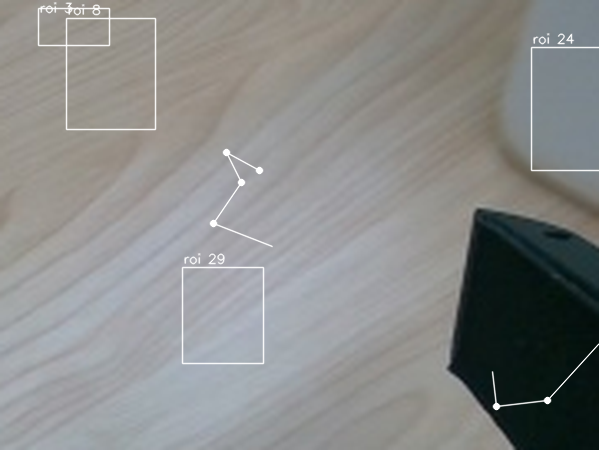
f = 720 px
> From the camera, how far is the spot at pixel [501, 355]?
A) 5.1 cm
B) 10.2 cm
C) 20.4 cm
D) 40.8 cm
B) 10.2 cm
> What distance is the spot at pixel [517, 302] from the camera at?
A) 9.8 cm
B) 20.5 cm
A) 9.8 cm
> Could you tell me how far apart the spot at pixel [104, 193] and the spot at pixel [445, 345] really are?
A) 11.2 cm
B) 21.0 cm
A) 11.2 cm
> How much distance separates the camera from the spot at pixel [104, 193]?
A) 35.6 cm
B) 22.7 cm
B) 22.7 cm
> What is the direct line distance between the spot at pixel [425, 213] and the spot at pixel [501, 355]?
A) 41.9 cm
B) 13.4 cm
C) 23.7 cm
B) 13.4 cm
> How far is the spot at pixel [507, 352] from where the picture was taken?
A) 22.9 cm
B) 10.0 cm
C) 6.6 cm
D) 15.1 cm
B) 10.0 cm
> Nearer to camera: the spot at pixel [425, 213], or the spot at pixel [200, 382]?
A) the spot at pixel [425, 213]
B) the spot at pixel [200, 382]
B) the spot at pixel [200, 382]
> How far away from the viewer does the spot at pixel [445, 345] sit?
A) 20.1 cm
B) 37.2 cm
A) 20.1 cm
